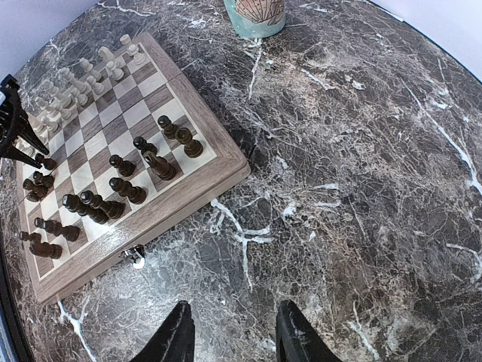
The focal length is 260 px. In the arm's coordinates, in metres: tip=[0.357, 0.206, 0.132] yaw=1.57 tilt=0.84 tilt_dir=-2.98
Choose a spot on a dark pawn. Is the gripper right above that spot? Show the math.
Dark pawn: at (126, 167)
Spot straight below the gripper: (261, 295)
Error right in the image ≈ -0.123 m
Error up in the image ≈ 0.116 m
Image right, in the arm's axes = (cos(yaw), sin(yaw)) = (cos(1.57), sin(1.57)) = (0.001, 1.000)
Image up, in the arm's axes = (-sin(yaw), cos(yaw)) = (-1.000, 0.001)
Move = error right · image right + error up · image up = -0.123 · (0.001, 1.000) + 0.116 · (-1.000, 0.001) = (-0.116, -0.123) m
New position = tip + move = (0.357, 0.206) + (-0.116, -0.123) = (0.241, 0.083) m
Length of the move = √((-0.116)² + (-0.123)²) = 0.169 m
Lined up (within 0.02 m)? 0.169 ≥ 0.02, so no
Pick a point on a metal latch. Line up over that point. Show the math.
Metal latch: at (134, 254)
Spot straight below the gripper: (261, 295)
Error right in the image ≈ -0.123 m
Error up in the image ≈ 0.036 m
Image right, in the arm's axes = (cos(yaw), sin(yaw)) = (cos(1.57), sin(1.57)) = (0.001, 1.000)
Image up, in the arm's axes = (-sin(yaw), cos(yaw)) = (-1.000, 0.001)
Move = error right · image right + error up · image up = -0.123 · (0.001, 1.000) + 0.036 · (-1.000, 0.001) = (-0.036, -0.123) m
New position = tip + move = (0.357, 0.206) + (-0.036, -0.123) = (0.321, 0.083) m
Length of the move = √((-0.036)² + (-0.123)²) = 0.128 m
Lined up before the move (within 0.02 m)? 0.128 ≥ 0.02, so no
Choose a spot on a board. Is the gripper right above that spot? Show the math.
Board: at (101, 128)
Spot straight below the gripper: (261, 295)
Error right in the image ≈ -0.179 m
Error up in the image ≈ 0.178 m
Image right, in the arm's axes = (cos(yaw), sin(yaw)) = (cos(1.57), sin(1.57)) = (0.001, 1.000)
Image up, in the arm's axes = (-sin(yaw), cos(yaw)) = (-1.000, 0.001)
Move = error right · image right + error up · image up = -0.179 · (0.001, 1.000) + 0.178 · (-1.000, 0.001) = (-0.178, -0.179) m
New position = tip + move = (0.357, 0.206) + (-0.178, -0.179) = (0.179, 0.027) m
Length of the move = √((-0.178)² + (-0.179)²) = 0.252 m
Lined up (within 0.02 m)? 0.252 ≥ 0.02, so no
